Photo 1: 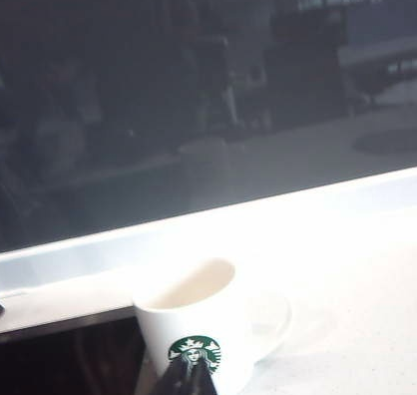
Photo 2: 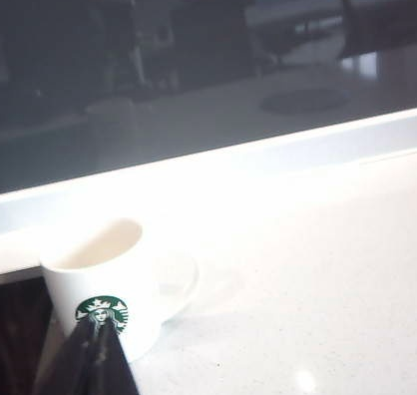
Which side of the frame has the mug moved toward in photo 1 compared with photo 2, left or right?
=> Right.
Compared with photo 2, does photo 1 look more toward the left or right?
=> Left.
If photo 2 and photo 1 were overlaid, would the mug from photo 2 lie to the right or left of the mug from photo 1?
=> Left.
